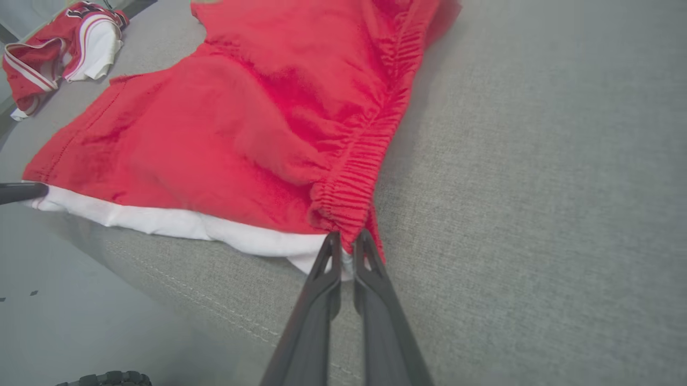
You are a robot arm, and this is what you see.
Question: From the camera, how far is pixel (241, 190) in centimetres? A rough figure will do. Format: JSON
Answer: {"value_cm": 16}

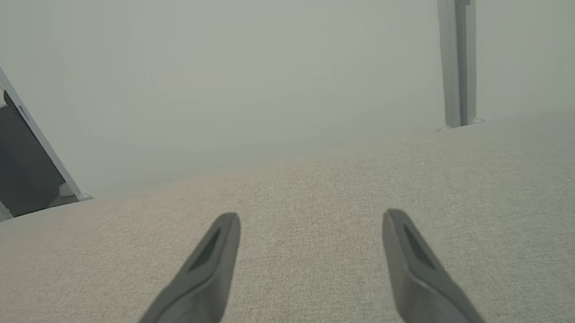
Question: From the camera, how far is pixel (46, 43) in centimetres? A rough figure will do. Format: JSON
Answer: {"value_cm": 82}

